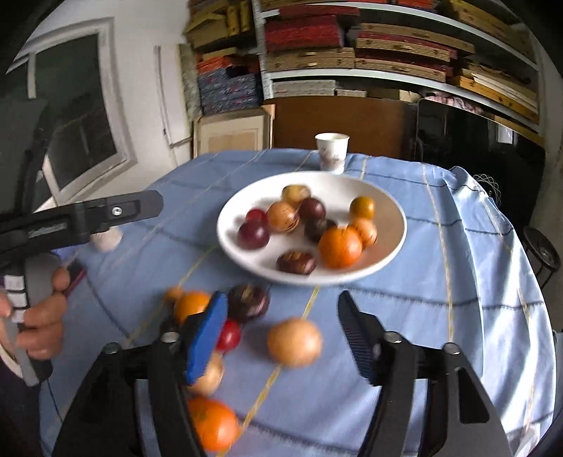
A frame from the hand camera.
Question: Would a stick that only spans the distance from the camera to the dark purple fruit near (253, 235) be long enough to touch the paper cup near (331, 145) from the camera?
Answer: No.

Question: If the paper cup were put where the dark purple fruit near (253, 235) is and the dark purple fruit near (253, 235) where the paper cup is, would the dark purple fruit near (253, 235) be moving away from the camera?
Answer: Yes.

